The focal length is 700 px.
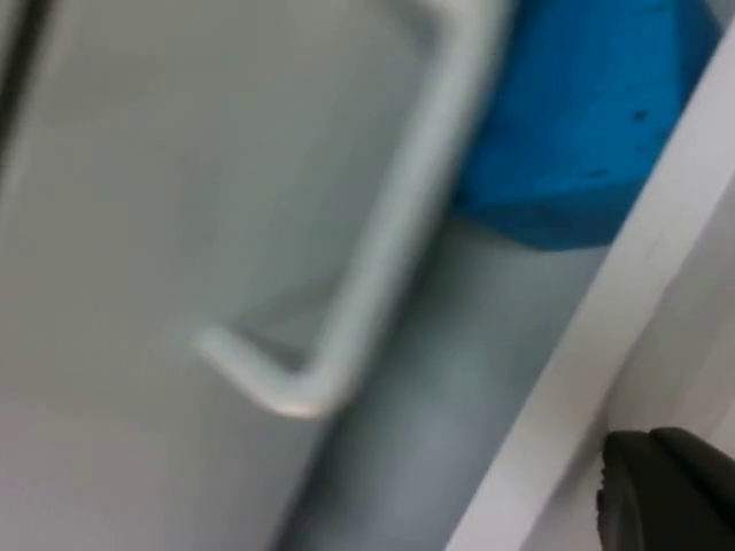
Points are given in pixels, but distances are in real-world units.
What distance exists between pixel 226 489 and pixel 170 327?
0.04 m

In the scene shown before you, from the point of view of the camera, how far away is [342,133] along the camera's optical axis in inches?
4.67

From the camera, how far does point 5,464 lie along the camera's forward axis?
10.2 centimetres

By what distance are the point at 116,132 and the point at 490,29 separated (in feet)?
0.17

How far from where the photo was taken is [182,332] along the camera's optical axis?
11.3 cm

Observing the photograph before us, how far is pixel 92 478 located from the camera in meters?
0.11

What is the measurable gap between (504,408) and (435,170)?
5.12 inches

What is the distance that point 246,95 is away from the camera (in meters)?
0.10

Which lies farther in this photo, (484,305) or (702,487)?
(484,305)

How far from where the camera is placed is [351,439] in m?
0.25

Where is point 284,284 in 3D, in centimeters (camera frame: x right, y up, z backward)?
(-1.5, 0.1, -12.4)

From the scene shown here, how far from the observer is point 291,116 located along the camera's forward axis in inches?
4.35

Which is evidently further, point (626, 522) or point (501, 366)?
point (501, 366)

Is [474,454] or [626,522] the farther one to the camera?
[474,454]

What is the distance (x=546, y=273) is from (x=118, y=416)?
0.449ft

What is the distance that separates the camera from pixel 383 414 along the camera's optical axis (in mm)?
245

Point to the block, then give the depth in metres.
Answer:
(573, 114), 0.153 metres

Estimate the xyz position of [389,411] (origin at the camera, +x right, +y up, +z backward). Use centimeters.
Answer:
(0.6, -4.3, -24.3)
